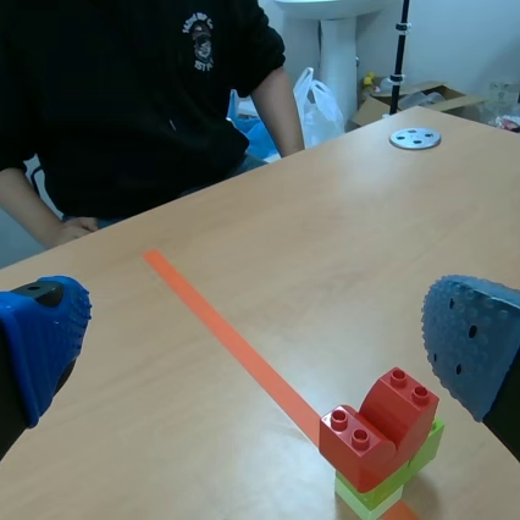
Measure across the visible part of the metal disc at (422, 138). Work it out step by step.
Real size ≈ 7.6 cm
Endpoints: (390, 138), (441, 138)
Apparent size = 441 - 390 = 51 px
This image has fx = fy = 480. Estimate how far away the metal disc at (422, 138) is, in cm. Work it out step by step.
Depth = focal length × real size / apparent size = 480 × 7.6 / 51 = 71.5 cm
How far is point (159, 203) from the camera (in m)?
0.919
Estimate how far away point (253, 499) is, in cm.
33.0
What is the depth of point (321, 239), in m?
0.567
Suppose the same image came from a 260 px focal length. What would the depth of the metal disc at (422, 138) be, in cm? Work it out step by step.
Depth = focal length × real size / apparent size = 260 × 7.6 / 51 = 38.7 cm
